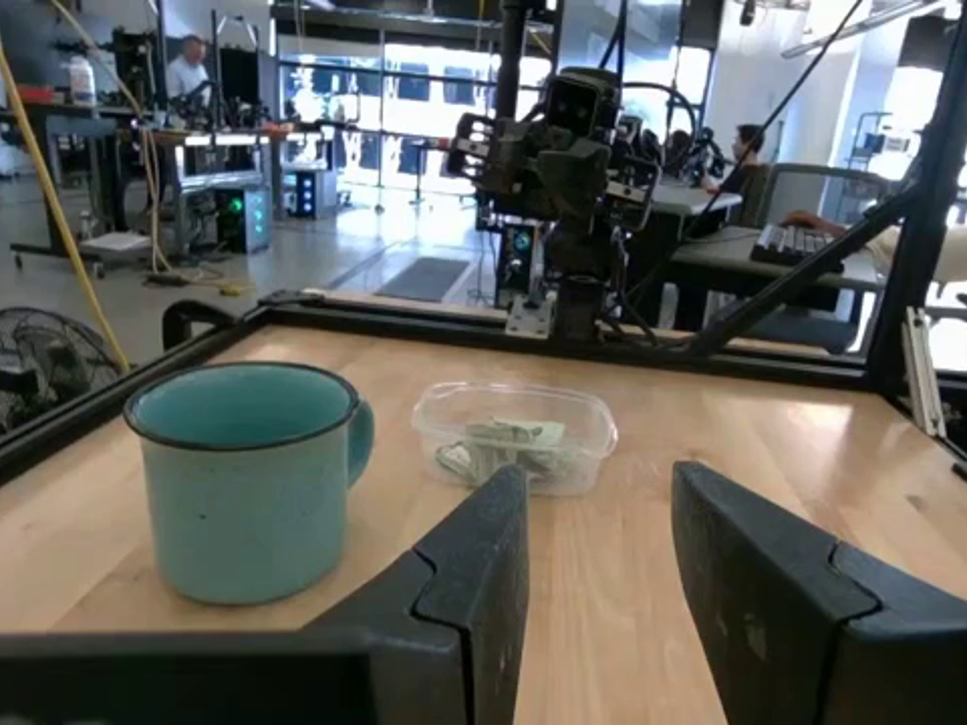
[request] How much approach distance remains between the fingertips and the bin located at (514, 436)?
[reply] 12.6 inches.
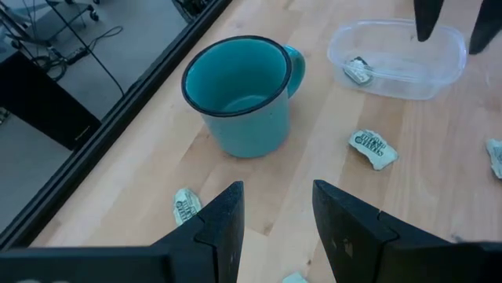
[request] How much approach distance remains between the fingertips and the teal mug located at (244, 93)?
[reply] 9.6 inches.
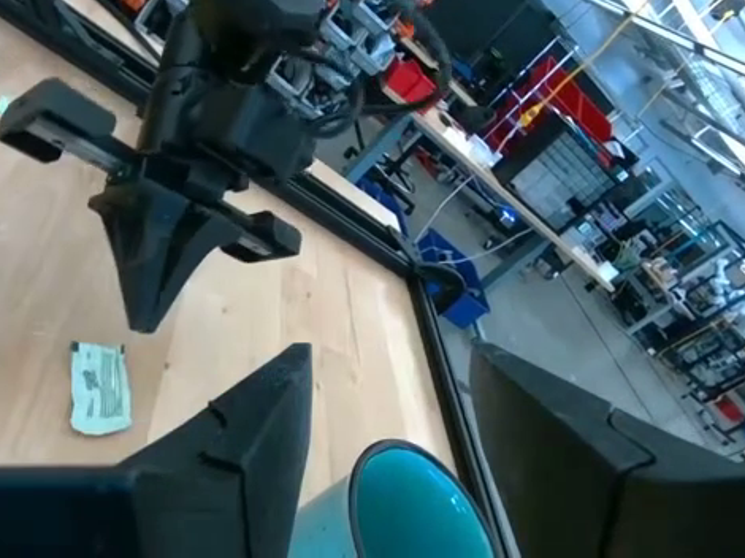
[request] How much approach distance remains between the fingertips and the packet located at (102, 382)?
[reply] 6.5 inches.
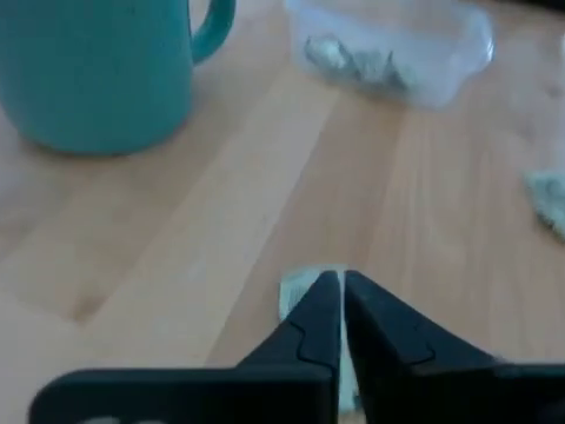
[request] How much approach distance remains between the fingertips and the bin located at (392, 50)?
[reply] 7.4 inches.
